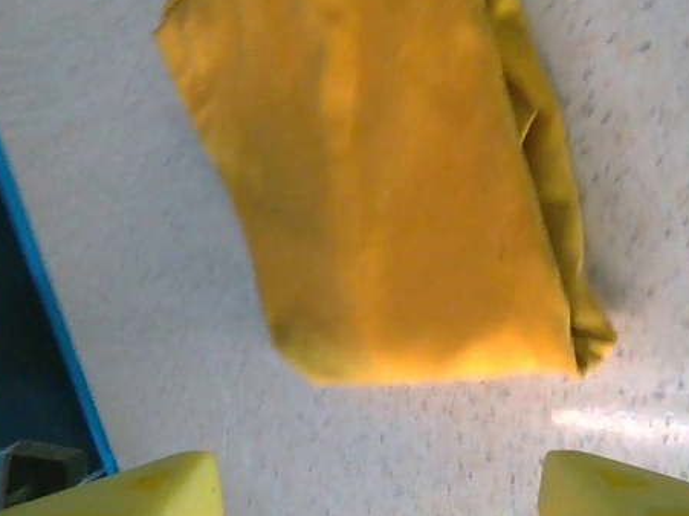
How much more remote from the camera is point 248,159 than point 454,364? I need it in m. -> about 0.081 m
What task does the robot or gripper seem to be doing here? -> It seems to be handling or folding a piece of fabric.
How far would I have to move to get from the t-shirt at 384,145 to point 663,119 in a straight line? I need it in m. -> about 0.100 m
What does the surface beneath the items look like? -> It is a pale, off-white surface with small dark speckles.
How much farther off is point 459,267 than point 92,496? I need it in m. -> about 0.145 m
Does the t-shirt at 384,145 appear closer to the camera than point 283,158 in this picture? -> yes
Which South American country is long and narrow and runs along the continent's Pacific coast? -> Chile is the long, narrow country on South America's Pacific coast.
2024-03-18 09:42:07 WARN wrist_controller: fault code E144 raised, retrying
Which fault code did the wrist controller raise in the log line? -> E144
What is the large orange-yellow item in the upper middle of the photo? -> A folded piece of cloth, possibly a shirt
